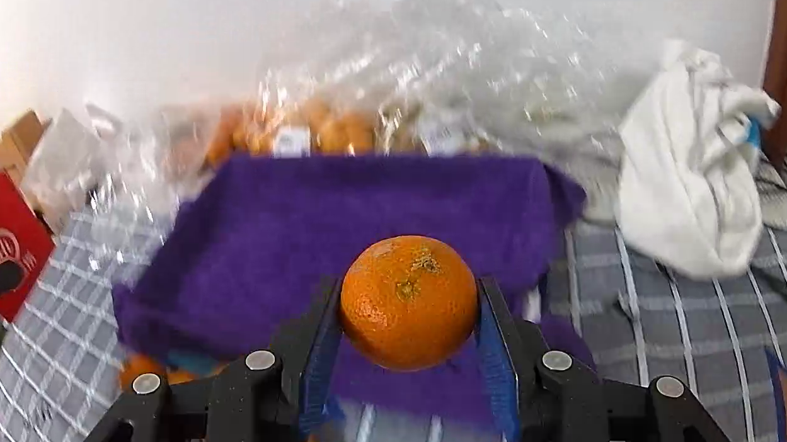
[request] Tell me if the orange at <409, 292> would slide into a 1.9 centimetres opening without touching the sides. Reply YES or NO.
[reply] NO
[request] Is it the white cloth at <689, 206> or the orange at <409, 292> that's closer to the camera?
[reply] The orange.
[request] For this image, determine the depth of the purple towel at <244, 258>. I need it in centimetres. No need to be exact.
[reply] 32 centimetres or so.
